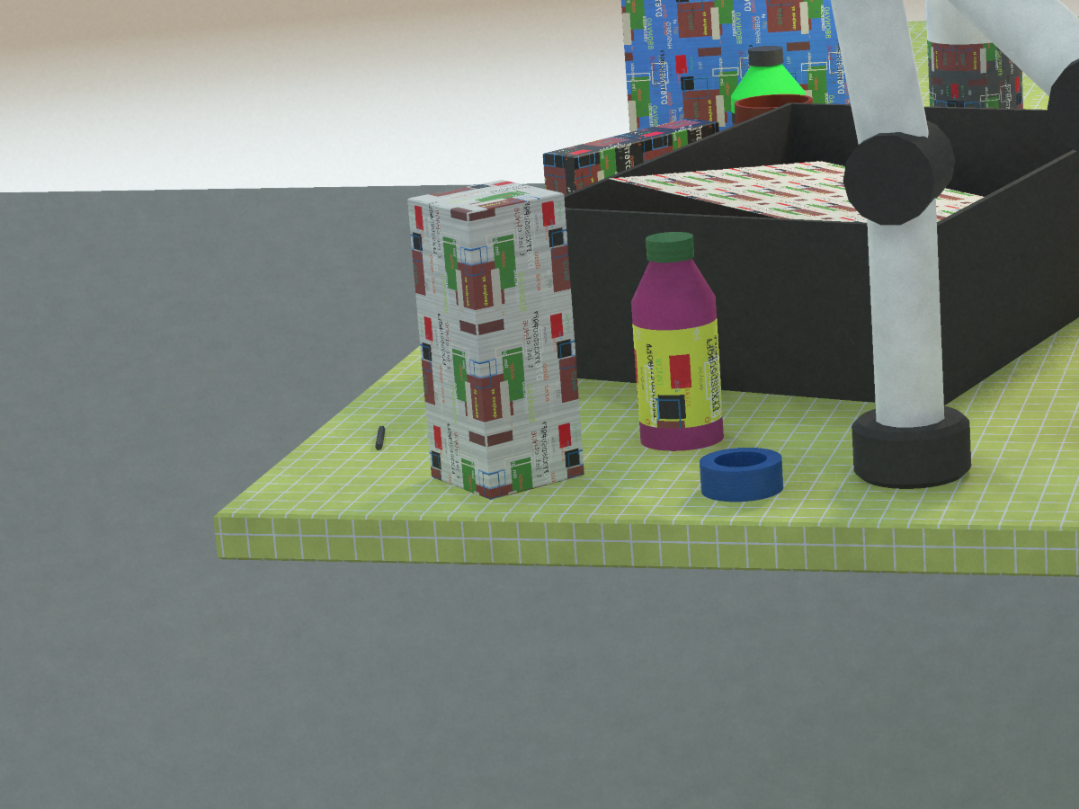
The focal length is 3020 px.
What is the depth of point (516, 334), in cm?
182.8
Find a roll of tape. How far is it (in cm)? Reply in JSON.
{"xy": [741, 475], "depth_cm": 179.5}
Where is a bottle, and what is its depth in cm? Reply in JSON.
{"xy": [676, 349], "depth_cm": 189.4}
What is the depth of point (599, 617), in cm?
407.7
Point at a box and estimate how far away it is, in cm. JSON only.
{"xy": [496, 337], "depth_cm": 182.0}
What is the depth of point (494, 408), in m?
1.828
